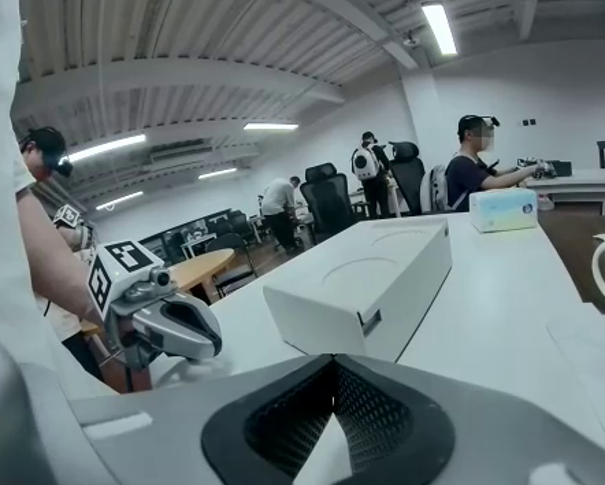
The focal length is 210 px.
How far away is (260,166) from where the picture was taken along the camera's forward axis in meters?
5.726

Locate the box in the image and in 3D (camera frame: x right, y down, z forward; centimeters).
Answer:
(357,285), at (4.8, 3.8, 17.3)

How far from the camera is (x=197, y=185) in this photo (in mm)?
5627

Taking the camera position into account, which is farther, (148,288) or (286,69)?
(286,69)

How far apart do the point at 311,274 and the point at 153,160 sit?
19.102ft

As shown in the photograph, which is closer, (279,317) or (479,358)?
(479,358)

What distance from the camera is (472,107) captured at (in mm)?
2608

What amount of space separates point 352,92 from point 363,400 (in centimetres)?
513.2

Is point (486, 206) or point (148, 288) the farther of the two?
point (486, 206)

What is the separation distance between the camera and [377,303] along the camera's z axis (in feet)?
0.475

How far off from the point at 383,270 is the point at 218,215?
5926mm

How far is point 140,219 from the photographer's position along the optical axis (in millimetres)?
4976

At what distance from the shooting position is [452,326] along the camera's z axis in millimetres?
168

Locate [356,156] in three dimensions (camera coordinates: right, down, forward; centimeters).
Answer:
(55.8, -92.2, 208.1)

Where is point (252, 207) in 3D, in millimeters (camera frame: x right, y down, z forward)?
(-1421, -991, 5858)

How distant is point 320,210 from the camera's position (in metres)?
2.349

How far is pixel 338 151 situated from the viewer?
14.239 ft

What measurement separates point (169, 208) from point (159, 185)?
718 mm
